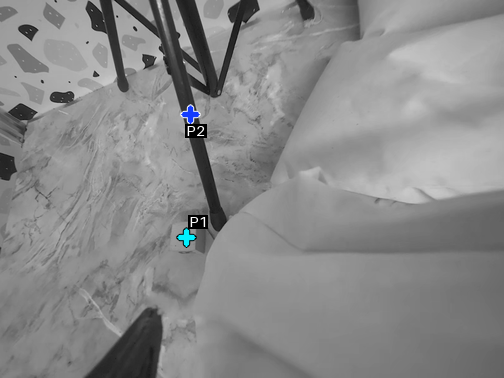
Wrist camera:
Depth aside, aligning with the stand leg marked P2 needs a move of 3 cm left and 7 cm up.
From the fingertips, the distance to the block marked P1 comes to 14 cm.
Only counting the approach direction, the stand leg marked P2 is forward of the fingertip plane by 12 cm.
